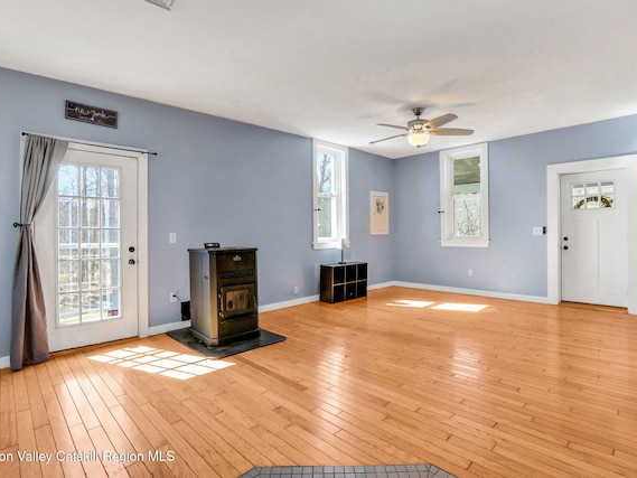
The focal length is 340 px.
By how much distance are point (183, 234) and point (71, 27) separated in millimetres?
2307

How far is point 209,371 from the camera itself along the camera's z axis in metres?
3.02

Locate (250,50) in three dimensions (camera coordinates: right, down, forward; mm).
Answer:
(-583, -1608, 2955)

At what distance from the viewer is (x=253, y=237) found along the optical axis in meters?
5.03

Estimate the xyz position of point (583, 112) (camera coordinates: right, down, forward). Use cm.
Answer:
(353, -168, 452)

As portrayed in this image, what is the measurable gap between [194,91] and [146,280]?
86.9 inches

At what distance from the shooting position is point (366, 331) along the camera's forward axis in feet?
13.4

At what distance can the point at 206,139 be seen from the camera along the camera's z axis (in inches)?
178

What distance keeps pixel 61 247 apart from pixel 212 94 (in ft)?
7.35

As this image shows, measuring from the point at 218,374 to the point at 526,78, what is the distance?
412cm

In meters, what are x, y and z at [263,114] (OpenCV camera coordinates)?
(-0.73, -1.65, 4.57)

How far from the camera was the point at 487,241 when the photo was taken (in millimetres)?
6073

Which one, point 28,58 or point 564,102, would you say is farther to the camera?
point 564,102

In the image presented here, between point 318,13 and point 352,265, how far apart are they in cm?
415

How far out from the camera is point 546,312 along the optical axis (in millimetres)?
4843

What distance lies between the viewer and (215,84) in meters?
3.63

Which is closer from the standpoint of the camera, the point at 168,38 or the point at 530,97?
the point at 168,38

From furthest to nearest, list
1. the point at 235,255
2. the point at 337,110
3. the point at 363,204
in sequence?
the point at 363,204
the point at 337,110
the point at 235,255

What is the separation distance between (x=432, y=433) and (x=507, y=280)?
465 centimetres

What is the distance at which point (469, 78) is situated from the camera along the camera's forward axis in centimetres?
350

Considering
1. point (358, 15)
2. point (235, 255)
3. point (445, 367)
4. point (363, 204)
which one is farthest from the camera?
point (363, 204)

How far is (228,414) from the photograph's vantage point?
7.45ft

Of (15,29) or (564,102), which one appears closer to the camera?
(15,29)
